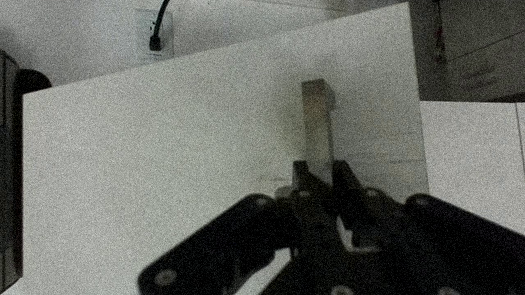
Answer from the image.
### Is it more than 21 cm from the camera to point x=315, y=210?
nope

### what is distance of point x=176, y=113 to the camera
21.9 cm

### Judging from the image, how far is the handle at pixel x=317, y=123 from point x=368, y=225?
6.1 cm

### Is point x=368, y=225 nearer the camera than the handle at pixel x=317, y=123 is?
yep

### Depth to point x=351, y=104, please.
18.5 cm

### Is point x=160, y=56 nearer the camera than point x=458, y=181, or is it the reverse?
point x=458, y=181

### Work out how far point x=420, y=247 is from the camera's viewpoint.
8.8 cm

